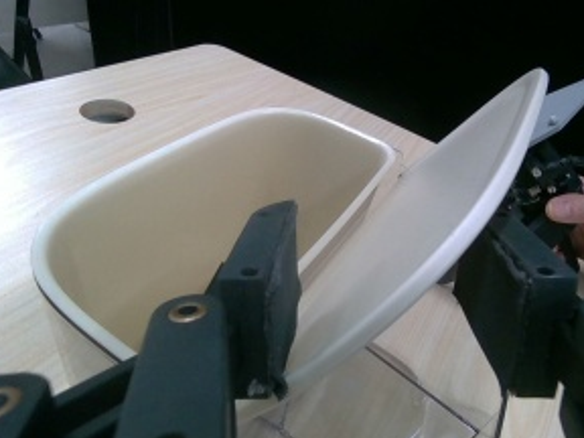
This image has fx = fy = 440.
**Given the spot at pixel x=17, y=126 and the spot at pixel x=509, y=408, return the one closer to the camera.**
The spot at pixel x=509, y=408 is the nearer one.

**The spot at pixel x=226, y=69 — depth?**
The camera is 600 mm from the spot at pixel x=226, y=69.

**I'd like to know which is nearer the camera: the spot at pixel x=67, y=242 or the spot at pixel x=254, y=250.**
Pretty sure it's the spot at pixel x=254, y=250.

**Report the depth value at the spot at pixel x=106, y=27.**
Somewhere near 1201 mm.

